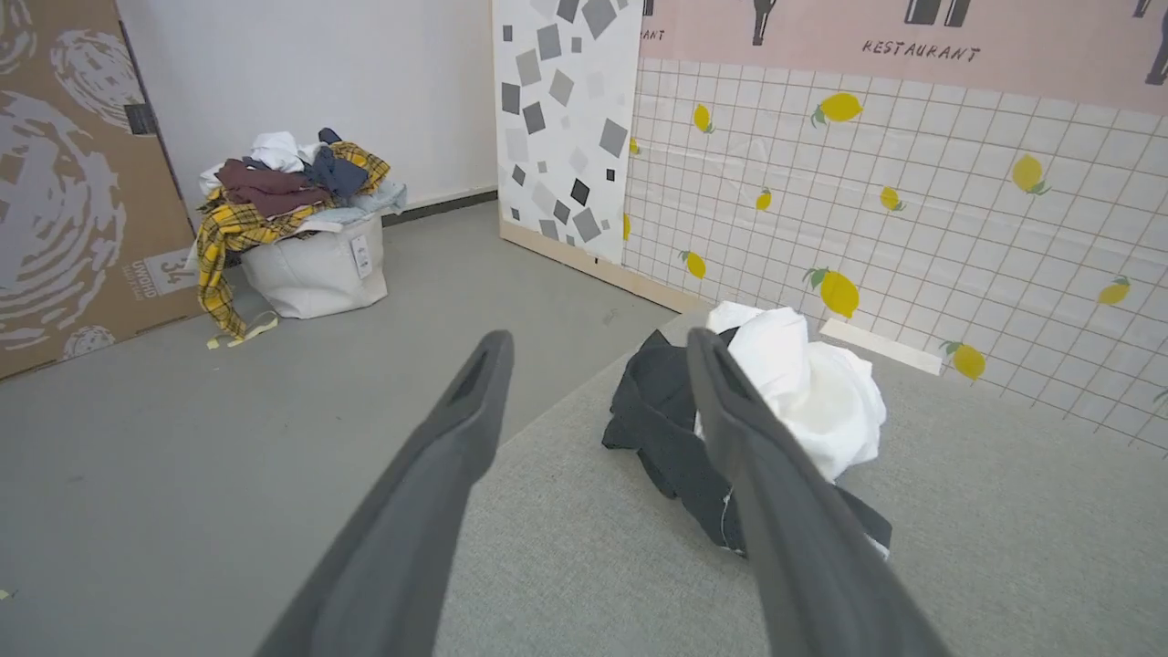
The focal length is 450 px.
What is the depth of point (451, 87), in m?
1.709
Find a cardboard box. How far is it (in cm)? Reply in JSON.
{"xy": [95, 229], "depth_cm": 95.4}
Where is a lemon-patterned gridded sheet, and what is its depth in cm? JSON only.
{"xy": [938, 213], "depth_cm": 79.5}
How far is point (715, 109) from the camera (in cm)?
99.1
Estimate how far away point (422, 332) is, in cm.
118.1
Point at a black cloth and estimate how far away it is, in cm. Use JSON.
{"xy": [334, 172], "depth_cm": 107.7}
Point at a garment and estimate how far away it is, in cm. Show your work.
Position in the image: (277, 190)
Edge pixels: (266, 216), (276, 170)
Size in the image = √((276 − 266)² + (216 − 170)²) = 47 px
Real size ≈ 10.5 cm
Distance from the camera = focal length × real size ÷ size in the image = 450 × 10.5 ÷ 47 = 100.5 cm
